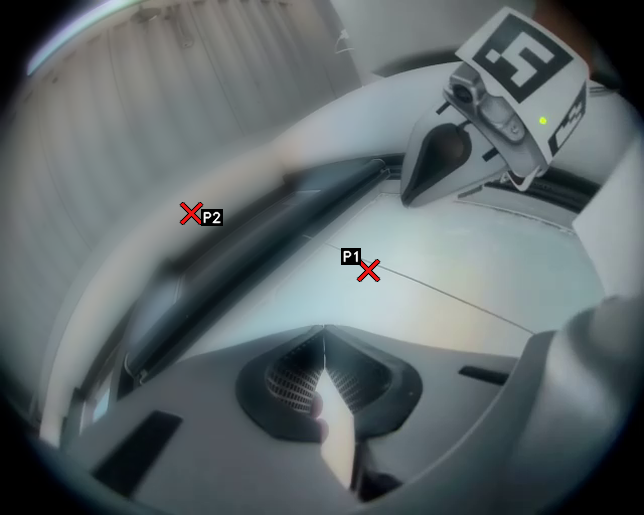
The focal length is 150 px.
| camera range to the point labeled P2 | 66.7cm. |
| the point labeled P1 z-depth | 26.5cm. |
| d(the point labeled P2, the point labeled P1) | 92.9cm. |
